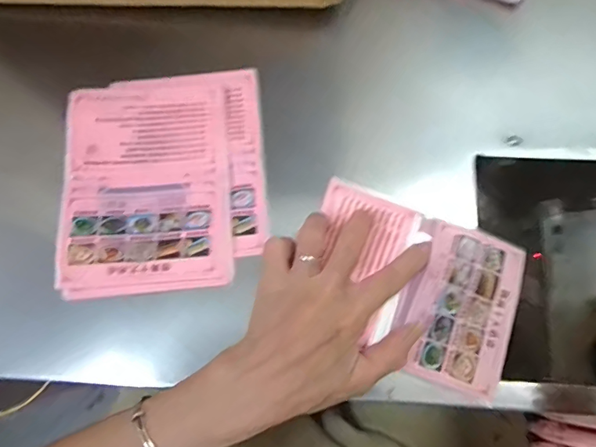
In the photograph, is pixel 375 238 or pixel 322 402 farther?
pixel 375 238

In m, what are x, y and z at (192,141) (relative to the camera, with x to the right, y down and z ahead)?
(-0.085, -0.066, 0.385)

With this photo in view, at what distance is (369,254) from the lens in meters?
0.346

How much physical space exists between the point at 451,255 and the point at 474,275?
0.022 metres

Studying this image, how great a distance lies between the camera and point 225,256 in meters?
0.357

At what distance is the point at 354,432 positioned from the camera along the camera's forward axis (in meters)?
0.489

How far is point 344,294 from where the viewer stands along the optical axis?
0.317 m

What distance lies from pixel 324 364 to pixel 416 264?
101 millimetres

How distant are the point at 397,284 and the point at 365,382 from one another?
71 millimetres

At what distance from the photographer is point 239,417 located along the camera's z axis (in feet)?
0.963

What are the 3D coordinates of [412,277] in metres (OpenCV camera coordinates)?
(0.085, 0.040, 0.340)

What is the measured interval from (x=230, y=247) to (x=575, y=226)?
1.270 feet

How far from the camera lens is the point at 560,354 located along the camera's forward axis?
46.7cm

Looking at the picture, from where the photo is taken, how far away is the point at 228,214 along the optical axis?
36.9 centimetres

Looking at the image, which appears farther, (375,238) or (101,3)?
(101,3)

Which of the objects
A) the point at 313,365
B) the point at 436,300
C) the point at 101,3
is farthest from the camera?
the point at 101,3

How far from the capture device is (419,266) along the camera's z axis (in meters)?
0.341

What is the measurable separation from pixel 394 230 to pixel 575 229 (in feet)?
0.910

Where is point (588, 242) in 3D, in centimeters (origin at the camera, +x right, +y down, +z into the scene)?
(31.5, 2.1, 48.1)

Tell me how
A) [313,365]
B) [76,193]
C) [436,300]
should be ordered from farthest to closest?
[76,193] > [436,300] > [313,365]

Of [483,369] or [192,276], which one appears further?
[192,276]

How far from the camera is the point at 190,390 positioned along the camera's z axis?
1.022ft

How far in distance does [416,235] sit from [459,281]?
0.153ft
